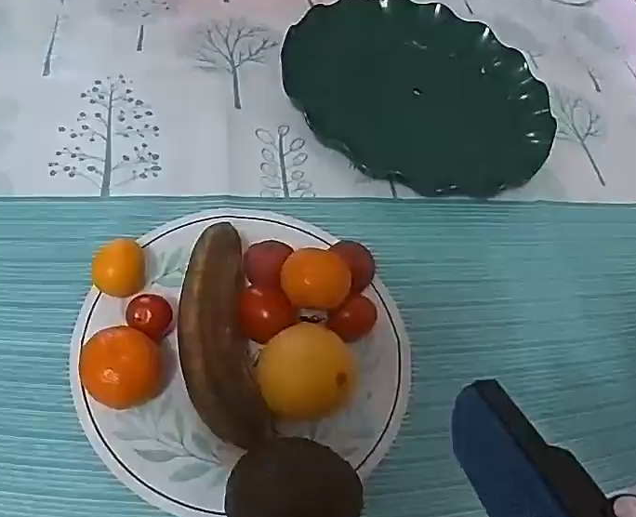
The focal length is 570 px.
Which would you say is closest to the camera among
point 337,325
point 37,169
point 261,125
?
point 337,325

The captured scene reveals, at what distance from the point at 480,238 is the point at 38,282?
0.308 metres

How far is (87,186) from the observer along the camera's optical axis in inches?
14.85

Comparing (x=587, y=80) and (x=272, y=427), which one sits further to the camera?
(x=587, y=80)

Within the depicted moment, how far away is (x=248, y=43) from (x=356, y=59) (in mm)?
98

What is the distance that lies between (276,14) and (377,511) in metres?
0.439

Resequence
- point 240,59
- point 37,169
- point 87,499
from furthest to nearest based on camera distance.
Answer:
point 240,59 > point 37,169 > point 87,499

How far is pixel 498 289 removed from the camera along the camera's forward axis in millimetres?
390

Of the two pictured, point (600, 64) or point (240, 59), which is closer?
point (240, 59)

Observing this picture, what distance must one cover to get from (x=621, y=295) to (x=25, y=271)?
0.436 metres

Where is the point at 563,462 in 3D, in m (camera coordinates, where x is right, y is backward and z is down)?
(0.043, -0.087, 0.034)

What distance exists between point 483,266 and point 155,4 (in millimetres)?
385

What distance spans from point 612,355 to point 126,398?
1.087 ft

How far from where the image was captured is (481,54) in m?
0.501

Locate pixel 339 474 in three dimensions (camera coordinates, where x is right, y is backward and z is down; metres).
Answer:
(0.014, -0.264, 0.104)

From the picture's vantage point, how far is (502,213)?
427 millimetres

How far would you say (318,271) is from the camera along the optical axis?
0.317 m

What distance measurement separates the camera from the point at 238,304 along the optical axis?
32.5 cm

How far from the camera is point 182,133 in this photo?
0.416 m

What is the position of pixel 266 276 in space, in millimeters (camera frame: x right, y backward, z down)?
(-30, -336, 11)

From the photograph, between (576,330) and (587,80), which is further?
(587,80)

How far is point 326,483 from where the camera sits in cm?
25.6

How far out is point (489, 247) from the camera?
40.8 centimetres
